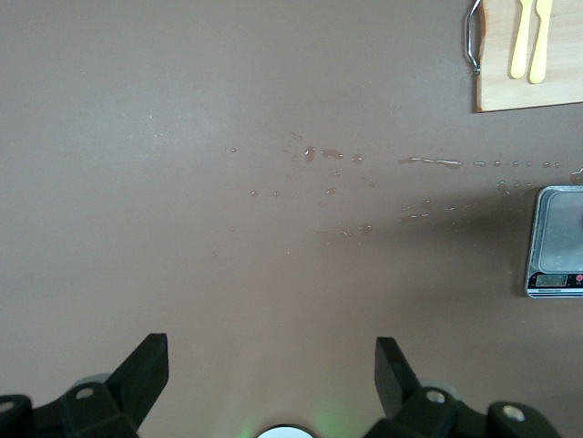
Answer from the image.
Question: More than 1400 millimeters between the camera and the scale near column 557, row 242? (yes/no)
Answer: no

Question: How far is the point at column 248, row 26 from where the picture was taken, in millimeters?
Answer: The point at column 248, row 26 sits about 549 millimeters away.

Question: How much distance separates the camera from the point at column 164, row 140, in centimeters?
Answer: Approximately 58.5 centimeters.

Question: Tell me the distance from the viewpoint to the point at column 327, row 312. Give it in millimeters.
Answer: 658 millimeters, roughly.

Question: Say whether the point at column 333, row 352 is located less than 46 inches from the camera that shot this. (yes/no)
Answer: yes

